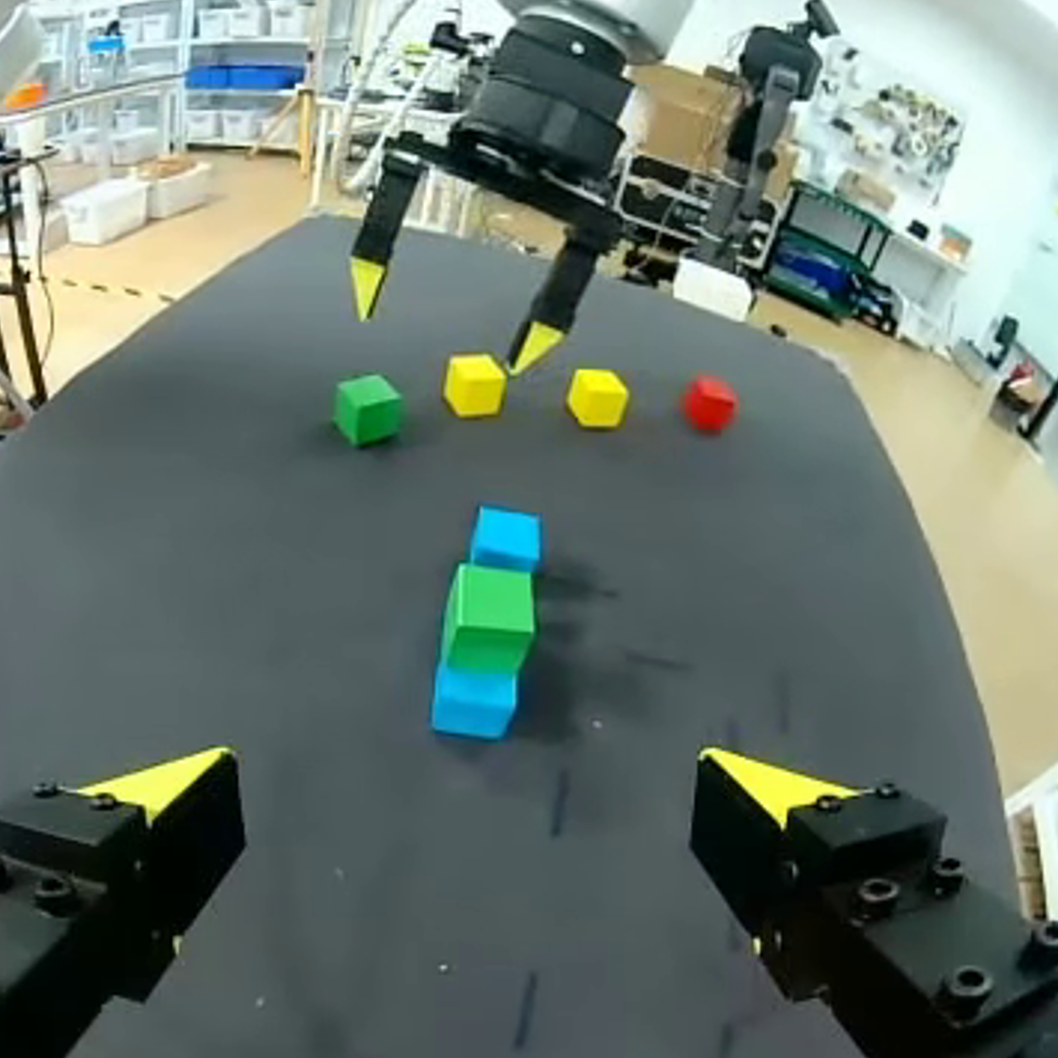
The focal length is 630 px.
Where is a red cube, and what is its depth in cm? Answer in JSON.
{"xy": [704, 403], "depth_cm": 46.9}
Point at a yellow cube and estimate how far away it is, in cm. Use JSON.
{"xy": [600, 397], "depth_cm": 43.3}
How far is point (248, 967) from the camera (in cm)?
17.2
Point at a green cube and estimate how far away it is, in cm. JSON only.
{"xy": [487, 612], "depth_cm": 23.4}
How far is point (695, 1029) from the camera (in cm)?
17.9
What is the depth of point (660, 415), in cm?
48.0
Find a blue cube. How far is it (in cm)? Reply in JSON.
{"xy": [508, 543], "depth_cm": 30.5}
